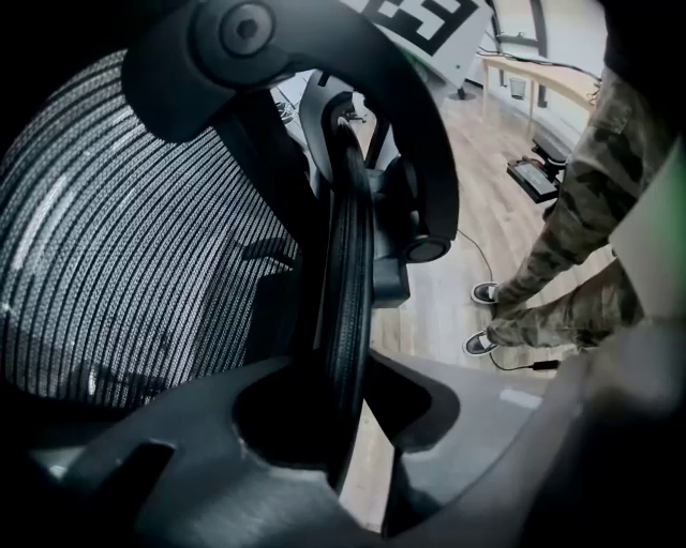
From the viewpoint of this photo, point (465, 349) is 61.2 cm away.
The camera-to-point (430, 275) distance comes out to 83.8 cm.
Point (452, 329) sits 68.2 cm from the camera.
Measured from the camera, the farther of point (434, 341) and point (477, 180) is point (477, 180).
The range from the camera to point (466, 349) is 60.7 cm.
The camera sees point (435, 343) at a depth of 69.6 cm.
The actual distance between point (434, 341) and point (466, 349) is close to 15.9 cm.
